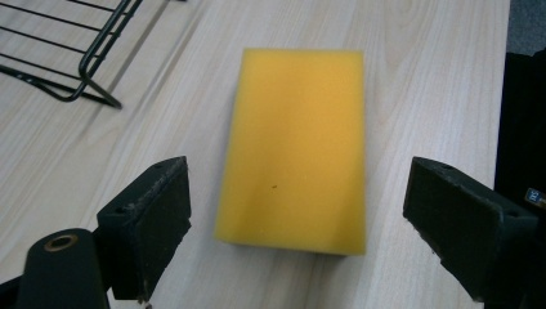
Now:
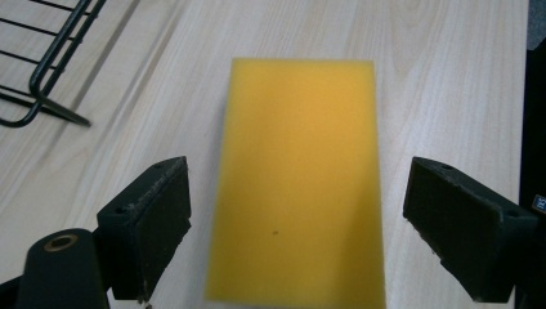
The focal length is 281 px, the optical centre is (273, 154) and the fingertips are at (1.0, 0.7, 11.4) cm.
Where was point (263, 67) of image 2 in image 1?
[269, 56]
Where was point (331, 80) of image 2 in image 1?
[326, 66]
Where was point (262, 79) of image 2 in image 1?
[267, 65]
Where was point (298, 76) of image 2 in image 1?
[298, 65]
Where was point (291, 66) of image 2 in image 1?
[292, 55]
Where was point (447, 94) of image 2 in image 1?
[433, 84]
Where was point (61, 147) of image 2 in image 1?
[96, 125]
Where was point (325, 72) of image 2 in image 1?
[320, 60]
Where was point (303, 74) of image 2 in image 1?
[302, 61]
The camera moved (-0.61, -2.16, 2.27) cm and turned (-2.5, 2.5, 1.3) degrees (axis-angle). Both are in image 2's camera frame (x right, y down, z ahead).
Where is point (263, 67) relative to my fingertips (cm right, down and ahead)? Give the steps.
In image 1: (269, 56)
Lens distortion: small
Without the rotation = (269, 56) rotated by (2.5, -2.5, -1.3) degrees = (254, 42)
Parallax in y = 42 - 67 = -25 px
Pixels from centre = 42 - 154 = -112 px
Depth = (focal length * move down - pixels from centre * move ahead) / parallax = (281 * (-2.16) - (-112) * 2.27) / (-25) = (-606.96 - (-254.24)) / (-25) = -352.72 / (-25) = 14.1 cm
Right of the camera = (x - centre x) * depth / focal length = (263 - 273) * 14.1 / 281 = -0.5 cm
Down from the camera = (y - centre y) * depth / focal length = (67 - 154) * 14.1 / 281 = -4.4 cm
From the fingertips = (right, down, depth) - fingertips = (-0.5, -4.4, 14.1) - (1.0, 0.7, 11.4) = (-1.5, -5.1, 2.7) cm
Between the fingers? no
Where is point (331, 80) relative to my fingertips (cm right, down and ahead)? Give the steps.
In image 1: (326, 66)
Lens distortion: small
Without the rotation = (326, 66) rotated by (2.5, -2.5, -1.3) degrees = (312, 52)
Parallax in y = 52 - 80 = -28 px
Pixels from centre = 52 - 154 = -102 px
Depth = (focal length * move down - pixels from centre * move ahead) / parallax = (281 * (-2.16) - (-102) * 2.27) / (-28) = (-606.96 - (-231.54)) / (-28) = -375.42 / (-28) = 13.4 cm
Right of the camera = (x - centre x) * depth / focal length = (331 - 273) * 13.4 / 281 = 2.8 cm
Down from the camera = (y - centre y) * depth / focal length = (80 - 154) * 13.4 / 281 = -3.5 cm
From the fingertips = (right, down, depth) - fingertips = (2.8, -3.5, 13.4) - (1.0, 0.7, 11.4) = (1.8, -4.2, 2.0) cm
Between the fingers? no
